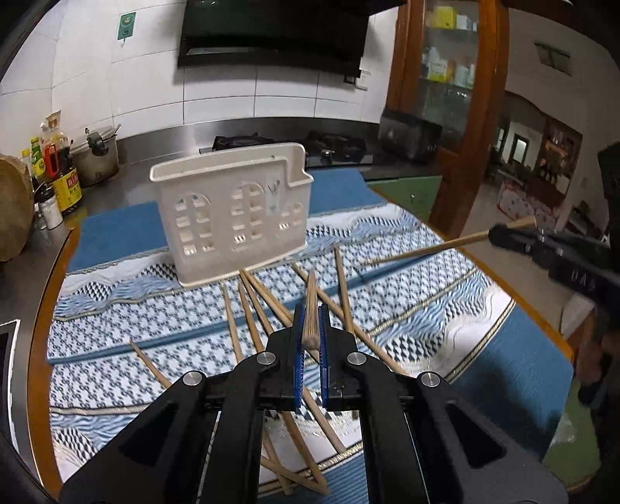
- camera to the white holder at (232, 217) distance pls
a) 14.8 cm
b) 5.1 cm
c) 8.7 cm
d) 25.2 cm
- d)
- Q: distance between pixel (423, 173) and pixel (223, 269)?
a) 159.2 cm
b) 104.9 cm
- b)
- Looking at this photo, what's the depth of pixel (506, 294)?
a) 13.3 cm
b) 48.2 cm
c) 31.4 cm
d) 20.5 cm
- c)
- Distance of pixel (243, 356) from the lens?
a) 12.5 cm
b) 7.4 cm
c) 21.1 cm
- c)
